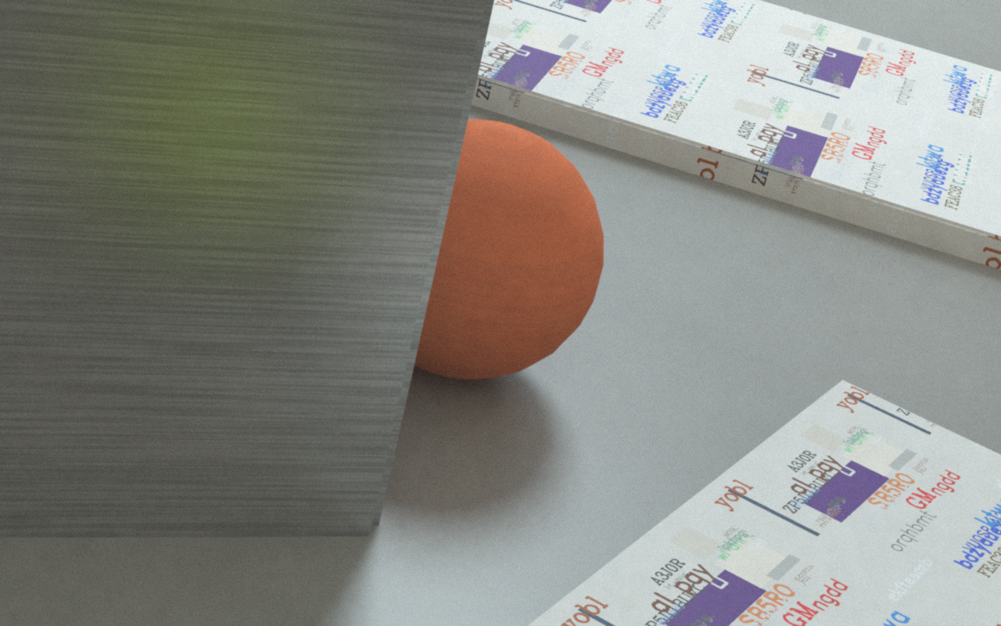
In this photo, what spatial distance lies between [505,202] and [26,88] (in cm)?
12.4

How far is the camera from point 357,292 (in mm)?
377

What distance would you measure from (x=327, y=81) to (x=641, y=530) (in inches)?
4.93

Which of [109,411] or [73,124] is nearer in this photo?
[73,124]

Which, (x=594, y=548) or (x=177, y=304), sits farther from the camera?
(x=594, y=548)

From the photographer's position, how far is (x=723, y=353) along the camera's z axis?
19.89 inches

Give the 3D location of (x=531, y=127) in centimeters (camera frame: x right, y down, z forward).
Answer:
(0.9, -5.3, 60.5)

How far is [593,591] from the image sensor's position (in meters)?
0.363

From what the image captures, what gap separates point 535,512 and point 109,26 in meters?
0.141

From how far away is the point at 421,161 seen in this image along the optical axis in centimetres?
36.7

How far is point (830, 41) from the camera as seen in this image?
0.704 m

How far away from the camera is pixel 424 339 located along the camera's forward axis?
0.443 m

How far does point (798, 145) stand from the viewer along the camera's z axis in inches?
24.09

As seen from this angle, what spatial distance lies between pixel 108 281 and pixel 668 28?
35.2cm

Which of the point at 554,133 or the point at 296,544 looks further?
the point at 554,133

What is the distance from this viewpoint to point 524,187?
43.7 cm

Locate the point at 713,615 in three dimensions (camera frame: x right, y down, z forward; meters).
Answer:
(0.037, 0.052, 0.364)
